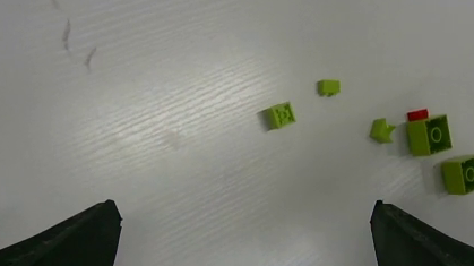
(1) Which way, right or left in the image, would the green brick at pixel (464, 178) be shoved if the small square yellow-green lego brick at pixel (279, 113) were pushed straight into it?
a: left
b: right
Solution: b
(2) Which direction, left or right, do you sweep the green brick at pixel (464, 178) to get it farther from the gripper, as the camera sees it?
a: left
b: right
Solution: b
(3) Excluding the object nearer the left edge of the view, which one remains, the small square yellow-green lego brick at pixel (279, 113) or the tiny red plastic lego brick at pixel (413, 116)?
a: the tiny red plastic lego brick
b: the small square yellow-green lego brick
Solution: a
